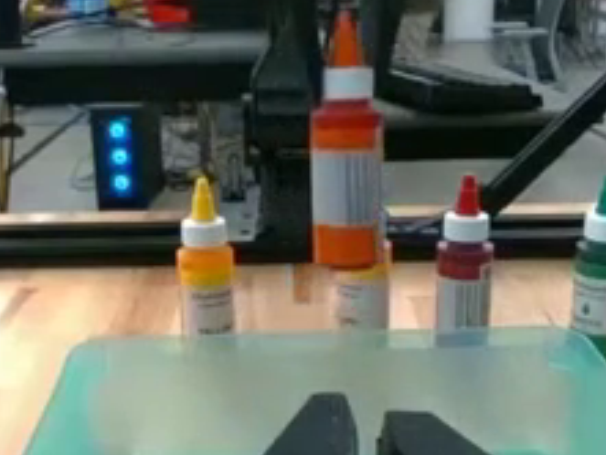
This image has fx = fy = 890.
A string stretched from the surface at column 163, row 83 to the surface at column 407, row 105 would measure 0.293 meters.
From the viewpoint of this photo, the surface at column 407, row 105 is 1.061 meters away.
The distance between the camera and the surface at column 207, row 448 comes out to 0.468 meters.
